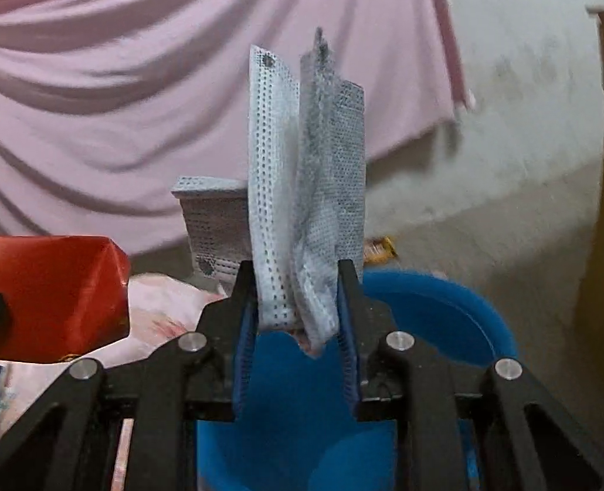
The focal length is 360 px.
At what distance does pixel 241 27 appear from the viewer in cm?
88.0

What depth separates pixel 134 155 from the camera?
38.67 inches

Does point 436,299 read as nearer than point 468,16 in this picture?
Yes

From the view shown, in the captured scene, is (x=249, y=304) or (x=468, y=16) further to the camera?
(x=468, y=16)

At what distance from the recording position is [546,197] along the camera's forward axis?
1.22 meters

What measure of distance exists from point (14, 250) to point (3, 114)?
117.0 cm

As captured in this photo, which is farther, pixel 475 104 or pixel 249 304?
pixel 475 104

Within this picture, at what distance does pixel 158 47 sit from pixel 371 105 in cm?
65.5

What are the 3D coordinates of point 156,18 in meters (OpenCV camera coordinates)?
(-0.423, -0.639, 0.826)

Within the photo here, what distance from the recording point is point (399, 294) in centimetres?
36.7

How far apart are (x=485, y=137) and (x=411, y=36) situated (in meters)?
0.51

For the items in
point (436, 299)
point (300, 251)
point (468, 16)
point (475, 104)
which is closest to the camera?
point (300, 251)

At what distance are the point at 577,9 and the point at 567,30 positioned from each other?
0.15 metres

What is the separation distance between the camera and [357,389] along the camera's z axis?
0.07 meters

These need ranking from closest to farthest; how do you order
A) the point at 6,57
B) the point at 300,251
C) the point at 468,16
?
the point at 300,251, the point at 6,57, the point at 468,16

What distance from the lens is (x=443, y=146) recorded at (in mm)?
1181

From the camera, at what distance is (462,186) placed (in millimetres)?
1268

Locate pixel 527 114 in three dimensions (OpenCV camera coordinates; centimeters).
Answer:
(90.9, -47.8, 116.3)

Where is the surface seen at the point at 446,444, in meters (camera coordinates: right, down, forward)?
(0.025, 0.036, 0.052)

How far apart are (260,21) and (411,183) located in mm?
746

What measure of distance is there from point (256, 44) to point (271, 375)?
896mm

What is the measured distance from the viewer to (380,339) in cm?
8.2

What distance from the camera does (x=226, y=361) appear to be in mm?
77
